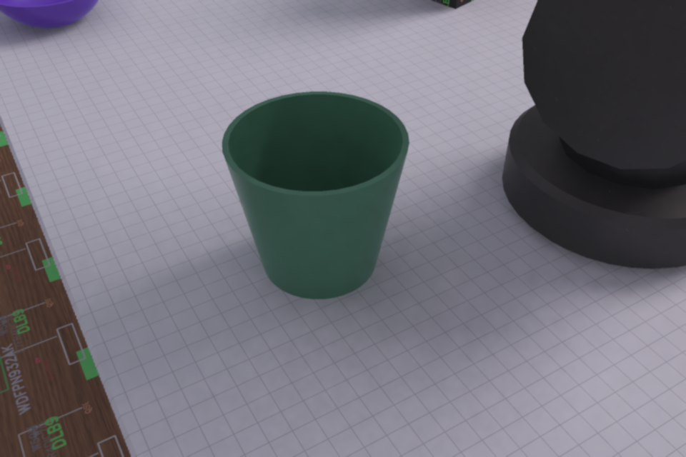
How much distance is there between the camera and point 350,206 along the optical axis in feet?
0.99

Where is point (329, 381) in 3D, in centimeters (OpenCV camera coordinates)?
(-0.6, 7.0, 31.5)

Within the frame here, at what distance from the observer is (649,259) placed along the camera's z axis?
36.1 centimetres

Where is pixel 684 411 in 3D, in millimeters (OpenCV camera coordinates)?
(149, 80, 303)

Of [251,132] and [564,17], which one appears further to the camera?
[251,132]

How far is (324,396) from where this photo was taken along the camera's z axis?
1.014 ft

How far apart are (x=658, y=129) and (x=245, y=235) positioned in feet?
0.72

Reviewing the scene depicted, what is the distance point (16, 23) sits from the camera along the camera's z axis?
1.981ft

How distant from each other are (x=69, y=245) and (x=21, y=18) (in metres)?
0.28

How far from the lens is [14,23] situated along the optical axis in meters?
0.60

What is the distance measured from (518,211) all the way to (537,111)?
71mm

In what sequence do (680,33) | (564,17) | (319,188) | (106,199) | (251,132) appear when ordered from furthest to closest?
(106,199), (319,188), (251,132), (564,17), (680,33)

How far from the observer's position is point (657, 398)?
0.31m

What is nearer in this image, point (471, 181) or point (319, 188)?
point (319, 188)

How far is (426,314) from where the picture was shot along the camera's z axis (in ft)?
1.14

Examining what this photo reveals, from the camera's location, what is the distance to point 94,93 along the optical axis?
0.51 m

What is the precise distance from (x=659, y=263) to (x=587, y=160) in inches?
2.58
